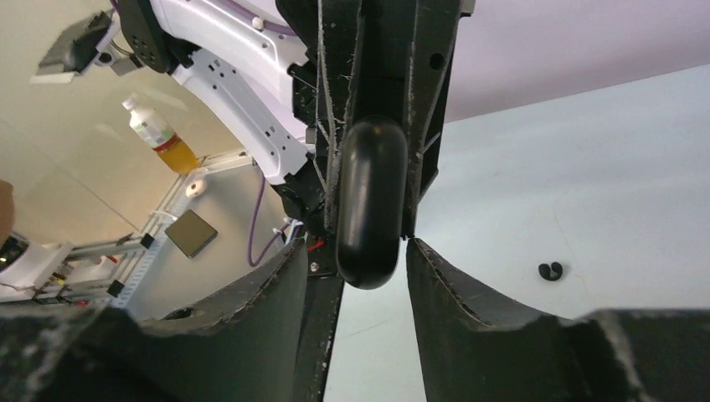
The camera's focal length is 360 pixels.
Can you tell me which is farther away, the spot at column 271, row 286 or the spot at column 296, row 40?
Answer: The spot at column 296, row 40
From where this photo was taken, how far away is the spot at column 501, row 93 in inches? Roughly is fine.
Answer: Approximately 29 in
The spot at column 489, row 74 — depth in inches? Roughly is fine.
Answer: Approximately 28 in
quick q: the spot at column 383, row 86 under 15 in from the cam? Return a boolean.
Answer: True
